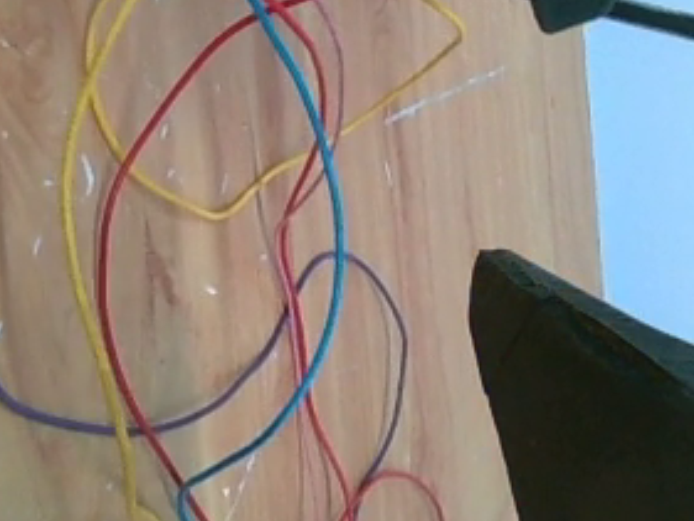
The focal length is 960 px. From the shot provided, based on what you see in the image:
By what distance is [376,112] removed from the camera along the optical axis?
36.2 centimetres

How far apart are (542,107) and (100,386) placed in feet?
1.343

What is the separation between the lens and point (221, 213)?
0.261m

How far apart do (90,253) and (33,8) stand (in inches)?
2.23

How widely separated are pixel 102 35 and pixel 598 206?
21.21 inches

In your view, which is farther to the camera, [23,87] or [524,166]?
[524,166]

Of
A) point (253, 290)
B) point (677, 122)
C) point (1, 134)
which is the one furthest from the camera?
point (677, 122)

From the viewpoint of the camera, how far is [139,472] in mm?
233

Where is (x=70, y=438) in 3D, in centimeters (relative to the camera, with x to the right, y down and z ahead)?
(-6.1, 3.9, 21.0)

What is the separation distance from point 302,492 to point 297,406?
27 millimetres

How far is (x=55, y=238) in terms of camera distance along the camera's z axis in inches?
8.06

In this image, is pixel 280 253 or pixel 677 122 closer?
pixel 280 253

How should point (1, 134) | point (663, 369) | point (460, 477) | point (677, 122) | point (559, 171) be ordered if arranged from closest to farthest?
point (663, 369), point (1, 134), point (460, 477), point (559, 171), point (677, 122)

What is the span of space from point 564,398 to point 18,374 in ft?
0.392

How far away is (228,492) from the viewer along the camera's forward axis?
0.268 m

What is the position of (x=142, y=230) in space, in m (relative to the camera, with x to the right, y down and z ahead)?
(-0.050, -0.007, 0.232)

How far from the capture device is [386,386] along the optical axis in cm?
36.4

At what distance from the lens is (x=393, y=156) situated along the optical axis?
0.376m

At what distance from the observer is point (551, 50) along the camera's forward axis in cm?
59.5

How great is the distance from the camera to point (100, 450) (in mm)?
220

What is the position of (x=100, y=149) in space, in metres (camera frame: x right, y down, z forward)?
(-0.057, -0.026, 0.218)

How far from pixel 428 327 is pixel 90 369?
0.208 m

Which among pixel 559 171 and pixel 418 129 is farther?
pixel 559 171
